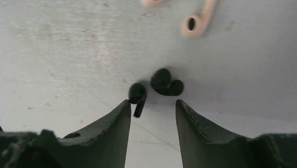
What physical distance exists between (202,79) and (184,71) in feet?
0.051

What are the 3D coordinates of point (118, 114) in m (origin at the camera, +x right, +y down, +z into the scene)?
(-0.018, 0.019, 0.106)

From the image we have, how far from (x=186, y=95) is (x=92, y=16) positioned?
95 mm

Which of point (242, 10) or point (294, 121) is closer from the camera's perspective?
point (242, 10)

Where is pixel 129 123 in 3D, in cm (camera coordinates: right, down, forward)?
(-1.5, 3.2, 14.0)

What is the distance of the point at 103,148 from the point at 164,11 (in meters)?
0.091

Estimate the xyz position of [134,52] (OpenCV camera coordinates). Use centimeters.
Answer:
(-1.1, -2.4, 13.3)

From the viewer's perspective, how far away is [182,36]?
0.394 ft

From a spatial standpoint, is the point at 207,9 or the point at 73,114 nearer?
the point at 207,9

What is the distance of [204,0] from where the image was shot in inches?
4.18

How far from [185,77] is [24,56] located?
0.142m

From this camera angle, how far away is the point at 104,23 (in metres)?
0.125

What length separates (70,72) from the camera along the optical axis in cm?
15.5

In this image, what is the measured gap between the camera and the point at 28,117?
198 millimetres

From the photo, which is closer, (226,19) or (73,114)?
(226,19)

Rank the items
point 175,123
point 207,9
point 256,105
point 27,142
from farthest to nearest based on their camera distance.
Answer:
point 175,123 > point 256,105 > point 207,9 > point 27,142

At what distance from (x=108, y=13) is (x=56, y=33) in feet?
0.158

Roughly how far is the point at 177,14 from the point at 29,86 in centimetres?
15.7

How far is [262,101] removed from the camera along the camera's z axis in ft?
0.444

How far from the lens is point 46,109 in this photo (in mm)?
185

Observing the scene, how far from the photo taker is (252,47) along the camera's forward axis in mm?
115

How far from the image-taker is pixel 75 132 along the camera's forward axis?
0.274ft

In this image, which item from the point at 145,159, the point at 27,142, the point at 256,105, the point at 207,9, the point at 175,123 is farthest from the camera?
the point at 145,159
